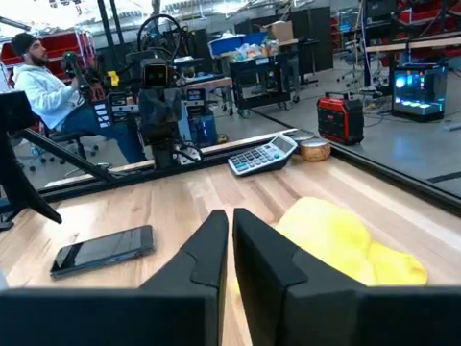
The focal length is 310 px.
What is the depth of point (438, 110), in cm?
321.6
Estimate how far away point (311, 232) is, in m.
0.343
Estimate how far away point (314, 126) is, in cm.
336.0
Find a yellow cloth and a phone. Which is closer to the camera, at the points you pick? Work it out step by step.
Yellow cloth: pixel (322, 226), depth ≈ 35.1 cm
Phone: pixel (114, 248), depth ≈ 47.2 cm
Comparison: 35.1 < 47.2
Closer: yellow cloth
